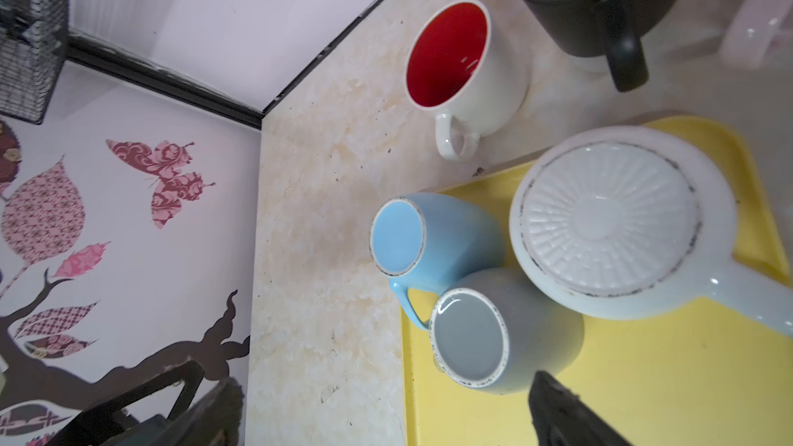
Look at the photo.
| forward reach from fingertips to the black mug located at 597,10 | 128 millimetres |
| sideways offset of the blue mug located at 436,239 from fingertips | 38 millimetres right |
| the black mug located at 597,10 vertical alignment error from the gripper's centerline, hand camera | 111 millimetres up |
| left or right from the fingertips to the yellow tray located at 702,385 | right |
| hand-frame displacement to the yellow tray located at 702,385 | 190 millimetres right, 72 millimetres down, 51 millimetres forward |
